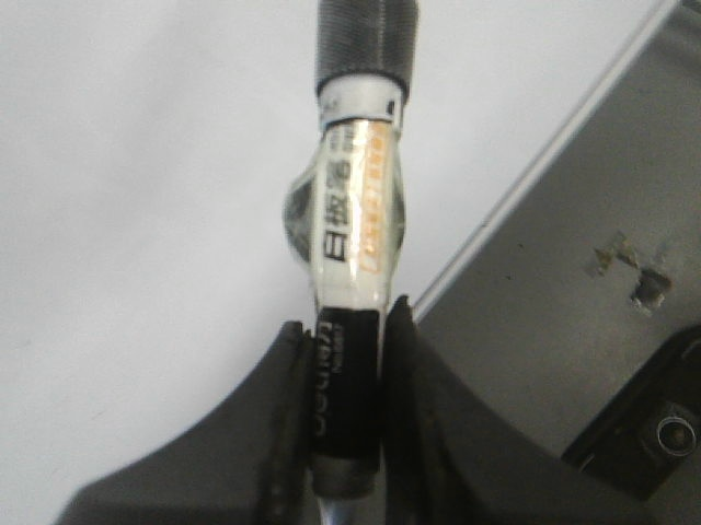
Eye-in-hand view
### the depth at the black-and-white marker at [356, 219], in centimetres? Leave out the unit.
10.6

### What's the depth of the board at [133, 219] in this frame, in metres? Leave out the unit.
0.285

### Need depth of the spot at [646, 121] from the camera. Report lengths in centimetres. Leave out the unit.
108.8

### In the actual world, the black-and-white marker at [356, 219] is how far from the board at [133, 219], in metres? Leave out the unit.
0.214

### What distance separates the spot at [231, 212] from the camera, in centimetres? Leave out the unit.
31.3

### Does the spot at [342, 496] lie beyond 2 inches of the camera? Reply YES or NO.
YES

